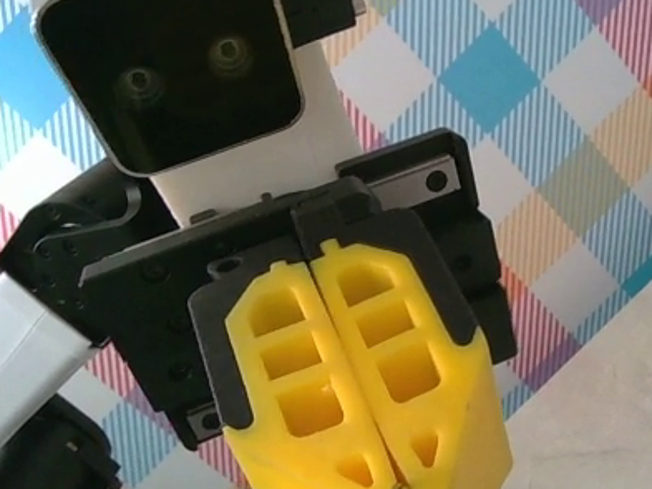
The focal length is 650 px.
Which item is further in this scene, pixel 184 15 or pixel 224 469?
pixel 224 469

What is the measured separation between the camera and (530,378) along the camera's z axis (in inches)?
31.90

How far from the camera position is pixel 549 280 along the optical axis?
79.0cm

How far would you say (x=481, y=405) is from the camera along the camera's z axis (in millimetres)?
114

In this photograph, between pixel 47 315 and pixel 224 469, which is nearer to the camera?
pixel 47 315

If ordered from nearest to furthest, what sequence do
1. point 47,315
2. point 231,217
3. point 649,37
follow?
point 231,217 → point 47,315 → point 649,37

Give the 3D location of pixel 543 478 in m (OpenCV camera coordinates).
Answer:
(0.218, 0.235, 0.622)

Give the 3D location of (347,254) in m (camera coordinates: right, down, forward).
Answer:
(0.005, 0.002, 0.138)

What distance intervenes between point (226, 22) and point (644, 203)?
774mm

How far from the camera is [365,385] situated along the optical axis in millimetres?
117

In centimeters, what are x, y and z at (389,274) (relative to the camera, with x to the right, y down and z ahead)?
(1.3, 0.6, 13.3)

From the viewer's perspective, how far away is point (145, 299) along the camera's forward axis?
0.157 meters

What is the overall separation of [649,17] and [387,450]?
0.791 meters

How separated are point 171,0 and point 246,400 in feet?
0.238

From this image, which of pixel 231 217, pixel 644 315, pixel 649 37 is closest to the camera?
pixel 231 217

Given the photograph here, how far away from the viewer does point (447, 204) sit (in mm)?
176

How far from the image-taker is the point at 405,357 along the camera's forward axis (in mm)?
120

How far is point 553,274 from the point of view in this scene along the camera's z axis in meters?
0.789

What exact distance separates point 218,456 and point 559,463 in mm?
409

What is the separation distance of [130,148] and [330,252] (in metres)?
0.046

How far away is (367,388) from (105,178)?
0.634 ft

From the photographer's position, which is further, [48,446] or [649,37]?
[649,37]

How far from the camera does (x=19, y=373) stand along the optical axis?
33.8 cm
